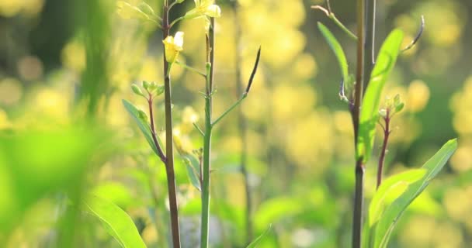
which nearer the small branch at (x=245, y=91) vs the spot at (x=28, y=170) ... The spot at (x=28, y=170).
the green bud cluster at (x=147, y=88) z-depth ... 530 millimetres.
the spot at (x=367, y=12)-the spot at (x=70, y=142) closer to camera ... The spot at (x=70, y=142).
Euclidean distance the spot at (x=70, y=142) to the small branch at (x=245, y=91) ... 207 millimetres.
